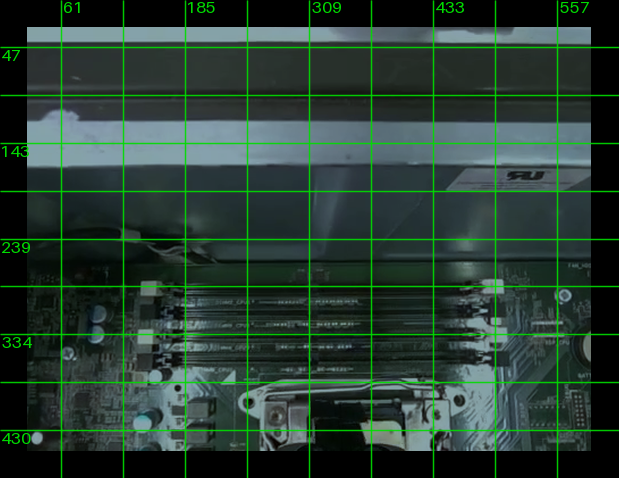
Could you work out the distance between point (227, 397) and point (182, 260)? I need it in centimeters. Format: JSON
{"estimate_cm": 6.5}
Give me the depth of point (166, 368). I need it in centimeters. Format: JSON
{"estimate_cm": 20.2}
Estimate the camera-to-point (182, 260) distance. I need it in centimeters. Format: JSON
{"estimate_cm": 20.8}
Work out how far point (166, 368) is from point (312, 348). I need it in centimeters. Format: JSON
{"estimate_cm": 6.7}
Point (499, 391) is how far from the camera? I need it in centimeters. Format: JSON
{"estimate_cm": 20.3}
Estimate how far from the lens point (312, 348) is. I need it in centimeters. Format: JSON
{"estimate_cm": 20.5}
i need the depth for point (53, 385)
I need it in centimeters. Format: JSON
{"estimate_cm": 20.1}
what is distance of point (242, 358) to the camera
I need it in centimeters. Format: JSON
{"estimate_cm": 20.5}
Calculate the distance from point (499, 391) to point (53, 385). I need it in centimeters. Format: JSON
{"estimate_cm": 20.4}
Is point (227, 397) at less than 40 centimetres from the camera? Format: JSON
{"estimate": true}
